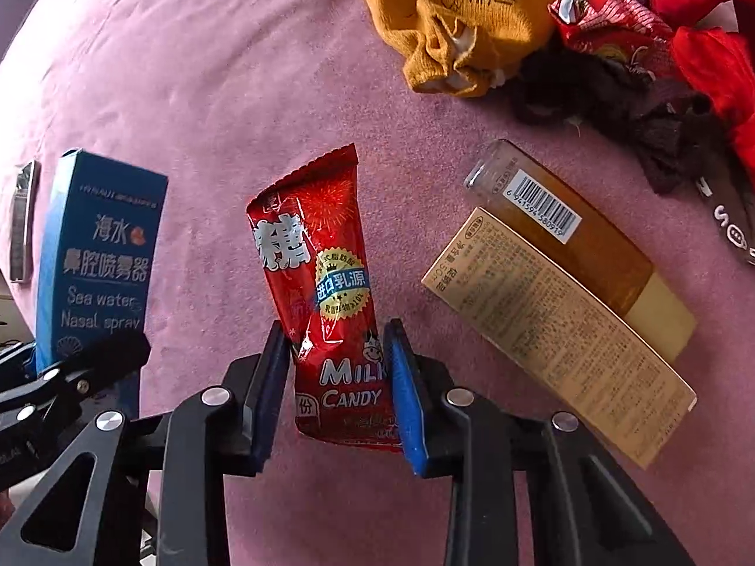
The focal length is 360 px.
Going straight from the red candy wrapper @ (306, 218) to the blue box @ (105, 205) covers 81 mm.
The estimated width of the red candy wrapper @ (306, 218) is 32 mm.
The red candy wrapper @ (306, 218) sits 125 mm from the camera.
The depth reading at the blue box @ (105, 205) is 120 mm.
